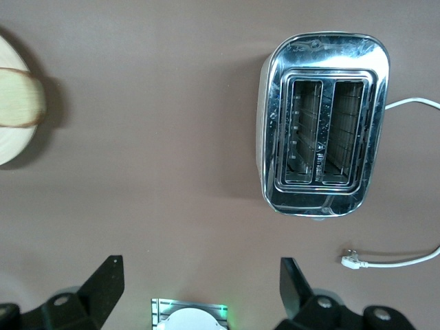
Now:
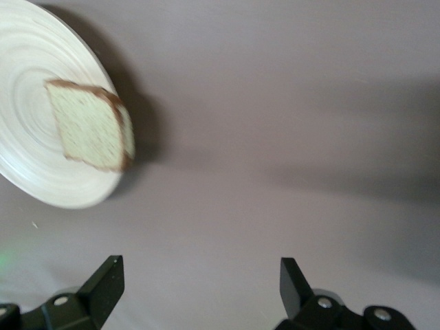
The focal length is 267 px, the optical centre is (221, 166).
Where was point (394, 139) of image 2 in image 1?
[201, 100]
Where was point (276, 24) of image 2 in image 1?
[128, 35]
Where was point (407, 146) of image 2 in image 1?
[208, 104]
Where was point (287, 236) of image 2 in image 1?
[154, 174]
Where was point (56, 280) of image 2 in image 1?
out of view
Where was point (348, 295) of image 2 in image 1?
[200, 216]
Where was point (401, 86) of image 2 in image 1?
[198, 69]
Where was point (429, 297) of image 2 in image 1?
[244, 206]
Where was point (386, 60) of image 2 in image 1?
[187, 55]
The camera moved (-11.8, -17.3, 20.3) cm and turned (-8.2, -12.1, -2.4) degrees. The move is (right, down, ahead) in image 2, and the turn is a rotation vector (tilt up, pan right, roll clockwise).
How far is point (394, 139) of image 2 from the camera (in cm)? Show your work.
Same point in image 1: (201, 100)
Lens distortion: small
Without the rotation = (201, 100) rotated by (8.2, 12.1, 2.4) degrees = (262, 57)
Parallax in x = 262 - 394 = -132 px
Pixels from centre = 262 - 221 = 41 px
Depth = (focal length * move right - pixels from centre * move ahead) / parallax = (267 * (-11.8) - 41 * 20.3) / (-132) = (-3150.6 - 832.3) / (-132) = -3982.9 / (-132) = 30.2 cm
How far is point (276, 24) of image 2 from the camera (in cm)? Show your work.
Same point in image 1: (128, 35)
Lens distortion: small
Without the rotation = (128, 35) rotated by (8.2, 12.1, 2.4) degrees = (189, -11)
Parallax in x = 189 - 276 = -87 px
Pixels from centre = 189 - 221 = -32 px
Depth = (focal length * move right - pixels from centre * move ahead) / parallax = (267 * (-11.8) - (-32) * 20.3) / (-87) = (-3150.6 - (-649.6)) / (-87) = -2501 / (-87) = 28.7 cm
